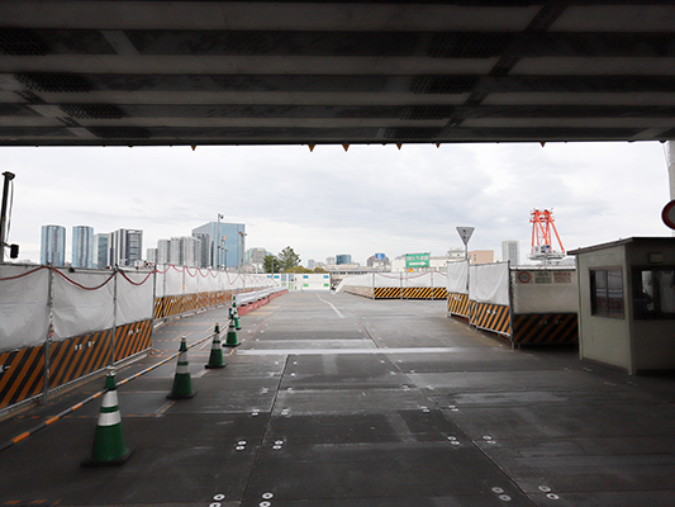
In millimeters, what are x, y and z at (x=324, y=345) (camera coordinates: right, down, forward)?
(-407, 2894, 12297)

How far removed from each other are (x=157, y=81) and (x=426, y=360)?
28.6ft

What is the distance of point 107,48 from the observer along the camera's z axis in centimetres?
643

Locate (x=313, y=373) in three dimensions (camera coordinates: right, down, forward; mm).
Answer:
(-545, 2681, 8738)

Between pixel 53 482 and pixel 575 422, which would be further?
pixel 575 422

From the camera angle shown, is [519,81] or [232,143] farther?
[232,143]

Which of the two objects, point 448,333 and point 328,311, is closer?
point 448,333

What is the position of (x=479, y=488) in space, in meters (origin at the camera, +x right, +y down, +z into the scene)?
(1.41, 2.35, 3.94)

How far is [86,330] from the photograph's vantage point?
784cm

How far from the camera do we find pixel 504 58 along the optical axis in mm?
6956

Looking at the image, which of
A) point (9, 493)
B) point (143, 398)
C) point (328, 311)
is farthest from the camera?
point (328, 311)

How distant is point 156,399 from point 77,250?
44.3m

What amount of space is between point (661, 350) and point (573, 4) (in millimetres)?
7286

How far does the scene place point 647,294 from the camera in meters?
8.69

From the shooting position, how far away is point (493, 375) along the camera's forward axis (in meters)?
8.53

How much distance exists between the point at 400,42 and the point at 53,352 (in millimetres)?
8064

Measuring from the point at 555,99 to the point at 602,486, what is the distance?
7611 mm

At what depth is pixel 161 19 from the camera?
18.8 feet

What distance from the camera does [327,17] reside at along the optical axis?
578 centimetres

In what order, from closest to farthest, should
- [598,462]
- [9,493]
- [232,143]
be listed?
[9,493]
[598,462]
[232,143]

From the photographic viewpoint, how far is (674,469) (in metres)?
4.36

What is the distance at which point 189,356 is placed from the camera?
1041 centimetres

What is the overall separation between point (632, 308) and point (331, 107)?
7881mm
